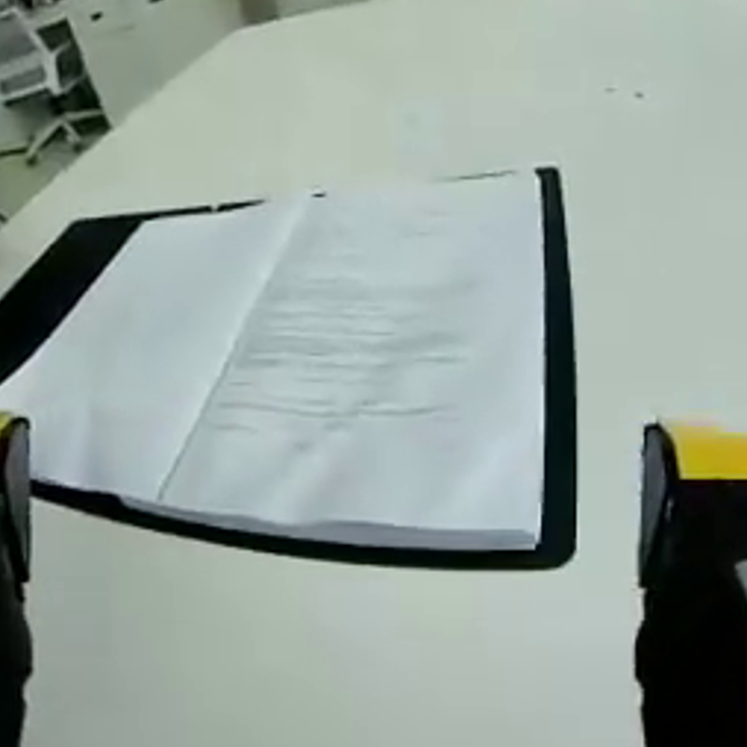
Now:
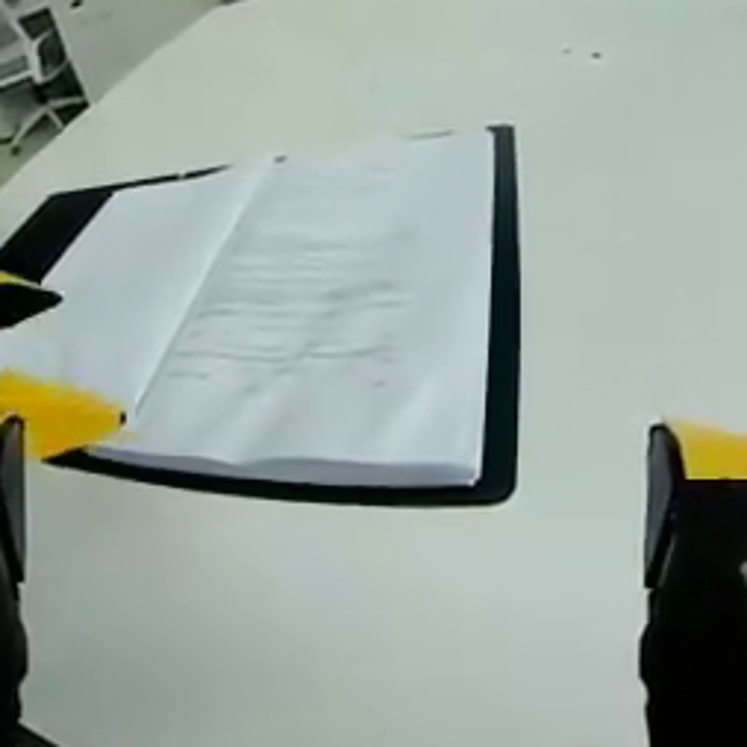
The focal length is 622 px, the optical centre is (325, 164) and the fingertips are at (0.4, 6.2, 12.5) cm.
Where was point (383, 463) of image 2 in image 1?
[446, 529]
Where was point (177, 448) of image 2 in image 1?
[223, 505]
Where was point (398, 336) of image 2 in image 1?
[456, 394]
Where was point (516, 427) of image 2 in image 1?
[574, 488]
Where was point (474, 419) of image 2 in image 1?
[535, 481]
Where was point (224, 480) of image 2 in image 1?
[275, 540]
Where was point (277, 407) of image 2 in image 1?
[330, 466]
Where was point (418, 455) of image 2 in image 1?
[483, 522]
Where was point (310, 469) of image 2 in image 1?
[368, 532]
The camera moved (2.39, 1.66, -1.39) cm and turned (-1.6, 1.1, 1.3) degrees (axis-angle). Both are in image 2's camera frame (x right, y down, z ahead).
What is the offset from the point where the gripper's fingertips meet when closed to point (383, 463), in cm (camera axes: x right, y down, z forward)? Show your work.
In image 1: (446, 529)
Lens distortion: too large to triangulate
Depth ~ 24.3 cm
Right of the camera ~ 2.5 cm
Down from the camera ~ 12.7 cm
From the fingertips = (right, down, depth) - fingertips = (2.5, 12.7, 24.3) - (0.4, 6.2, 12.5) = (2.1, 6.5, 11.8) cm
Between the fingers? no
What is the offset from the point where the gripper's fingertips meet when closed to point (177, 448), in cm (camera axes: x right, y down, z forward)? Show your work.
In image 1: (223, 505)
Lens distortion: too large to triangulate
Depth ~ 28.2 cm
Right of the camera ~ -7.4 cm
Down from the camera ~ 14.2 cm
From the fingertips = (right, down, depth) - fingertips = (-7.4, 14.2, 28.2) - (0.4, 6.2, 12.5) = (-7.8, 8.0, 15.7) cm
Between the fingers? no
